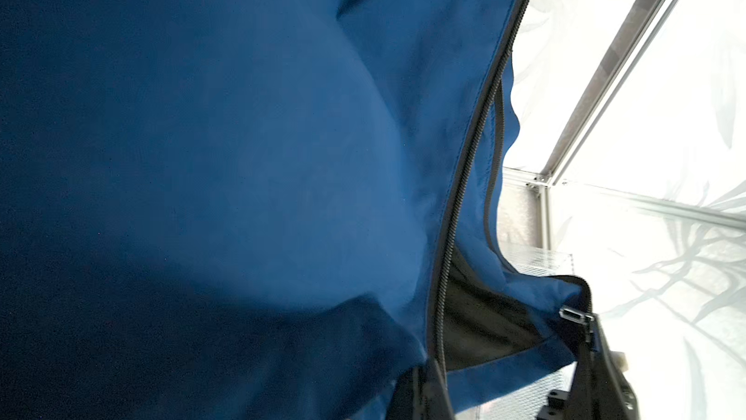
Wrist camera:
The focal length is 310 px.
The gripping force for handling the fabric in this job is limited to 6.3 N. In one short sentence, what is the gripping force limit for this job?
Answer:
The gripping force limit is 6.3 N.
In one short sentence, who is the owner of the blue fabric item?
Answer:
The owner of the blue fabric item cannot be determined from the photo.
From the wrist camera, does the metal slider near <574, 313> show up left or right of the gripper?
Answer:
Right
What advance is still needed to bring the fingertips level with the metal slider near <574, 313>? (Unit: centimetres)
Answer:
12.4 cm
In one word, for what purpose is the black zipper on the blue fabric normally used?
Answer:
Fastening
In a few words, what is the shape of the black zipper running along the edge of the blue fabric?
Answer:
Long, narrow and gently curved
